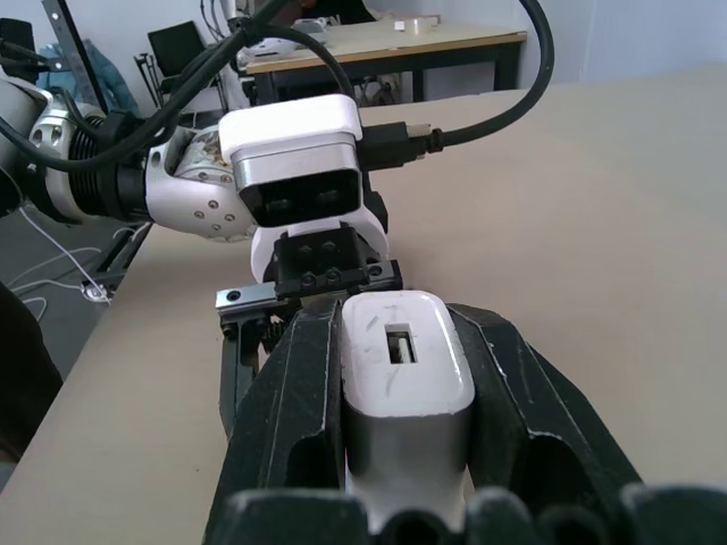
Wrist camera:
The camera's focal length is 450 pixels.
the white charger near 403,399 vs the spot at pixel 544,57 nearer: white charger near 403,399
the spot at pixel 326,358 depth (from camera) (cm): 7.0
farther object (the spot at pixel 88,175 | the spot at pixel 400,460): spot at pixel 88,175
